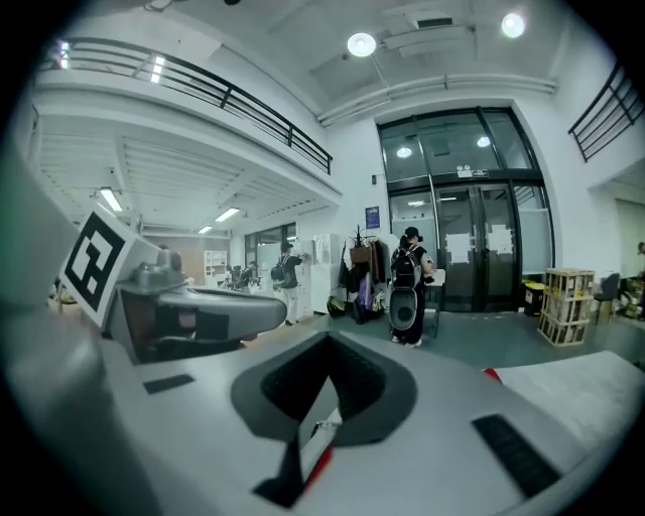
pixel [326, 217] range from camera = 350.6 cm.
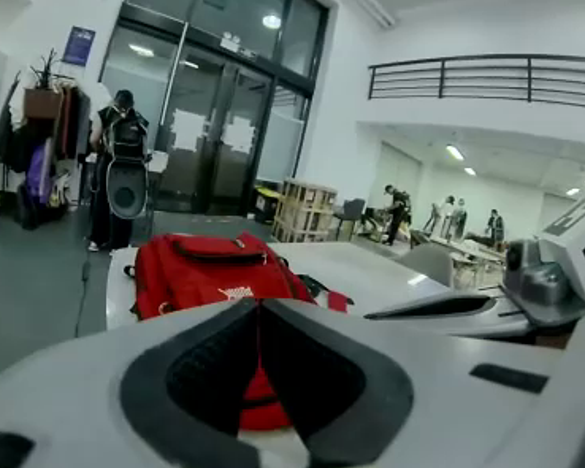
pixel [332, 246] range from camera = 117.2 cm.
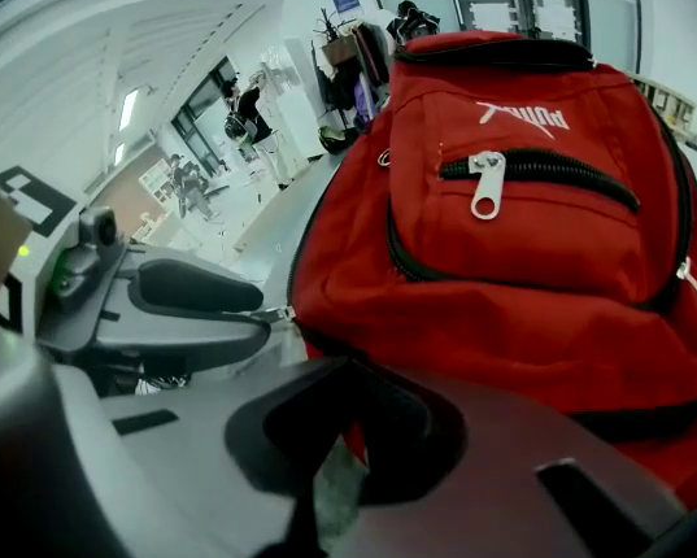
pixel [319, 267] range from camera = 14.3 cm.
